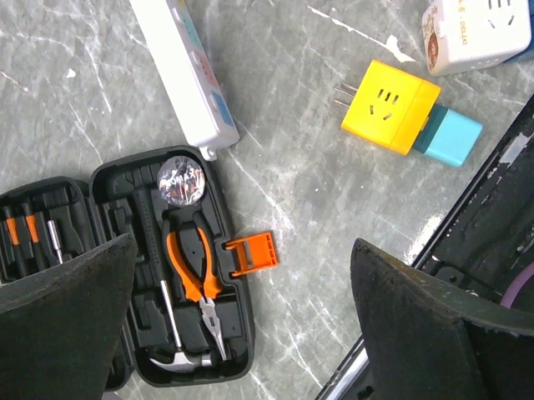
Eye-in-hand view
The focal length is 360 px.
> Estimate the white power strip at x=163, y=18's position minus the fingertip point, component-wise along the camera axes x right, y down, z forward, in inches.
(-2.9, -6.8, 6.0)
